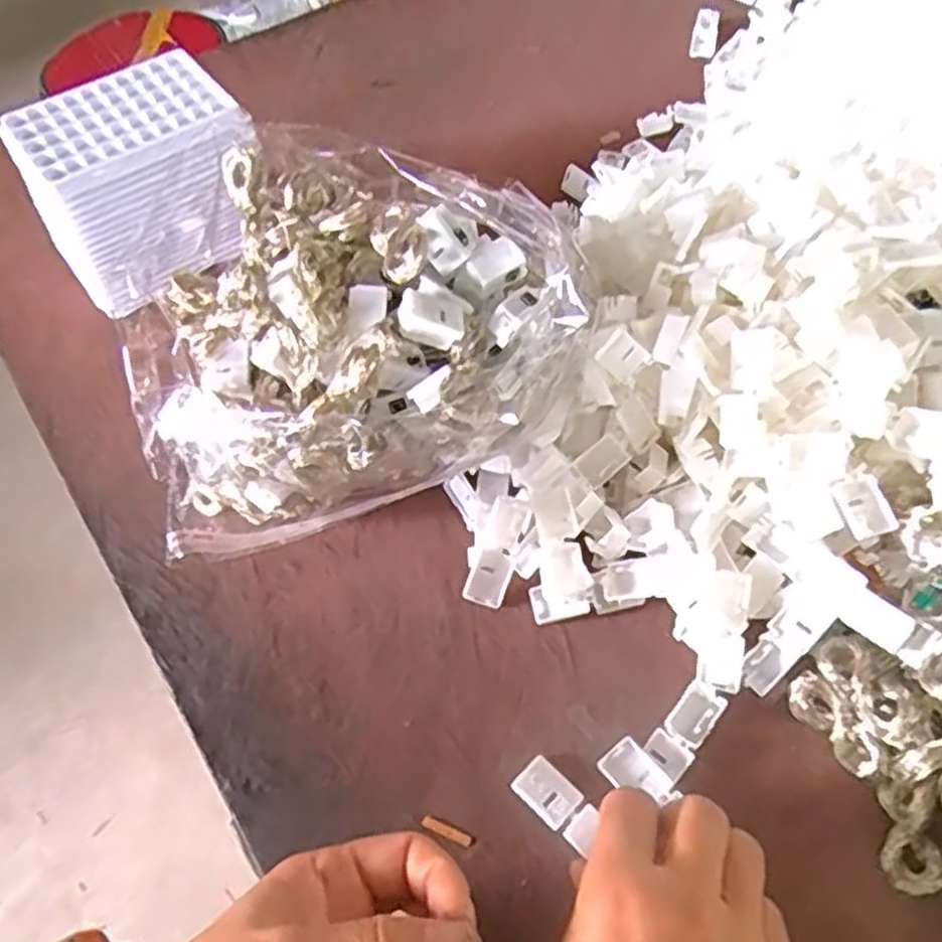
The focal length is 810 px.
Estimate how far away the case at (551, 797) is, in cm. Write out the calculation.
Edges: (523, 769), (571, 817)
Actual size: about 3.0 cm
Apparent size = sqrt((571 - 523)^2 + (817 - 769)^2) = 68 px
Distance from the camera = focal length * actual size / apparent size = 810 * 3.0 / 68 = 35.7 cm
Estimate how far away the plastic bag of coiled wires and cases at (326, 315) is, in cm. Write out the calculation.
Edges: (117, 321), (593, 321)
Actual size: about 23.8 cm
Apparent size = 593 - 117 = 476 px
Distance from the camera = focal length * actual size / apparent size = 810 * 23.8 / 476 = 40.5 cm
